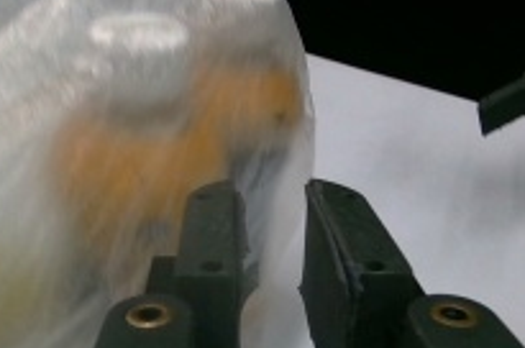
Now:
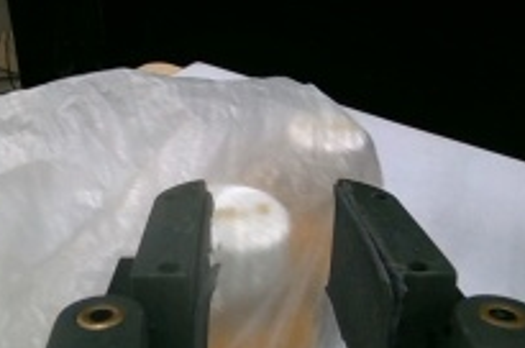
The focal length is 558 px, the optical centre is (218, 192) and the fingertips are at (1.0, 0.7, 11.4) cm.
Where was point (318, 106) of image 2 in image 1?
out of view
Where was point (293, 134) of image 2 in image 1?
out of view
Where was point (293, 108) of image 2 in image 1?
out of view
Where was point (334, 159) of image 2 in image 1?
[242, 2]
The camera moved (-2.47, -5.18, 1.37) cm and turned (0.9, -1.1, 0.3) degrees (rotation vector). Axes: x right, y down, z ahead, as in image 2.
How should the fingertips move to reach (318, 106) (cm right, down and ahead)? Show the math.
In image 1: out of view, so can't triangulate
Depth by eye: about 18.2 cm
Right of the camera = (x - centre x) * depth / focal length = (318 - 218) * 18.2 / 558 = 3.3 cm
Down from the camera = (y - centre y) * depth / focal length = (106 - 192) * 18.2 / 558 = -2.8 cm
Offset = (right, down, depth) - fingertips = (3.3, -2.8, 18.2) - (1.0, 0.7, 11.4) = (2.3, -3.5, 6.8) cm
Would closing now pinch that exact spot? no
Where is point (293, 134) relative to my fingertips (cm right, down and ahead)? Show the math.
In image 1: out of view, so can't triangulate
Depth by eye: about 17.3 cm
Right of the camera = (x - centre x) * depth / focal length = (293 - 218) * 17.3 / 558 = 2.3 cm
Down from the camera = (y - centre y) * depth / focal length = (134 - 192) * 17.3 / 558 = -1.8 cm
Offset = (right, down, depth) - fingertips = (2.3, -1.8, 17.3) - (1.0, 0.7, 11.4) = (1.3, -2.5, 5.9) cm
Would closing now pinch that exact spot? no
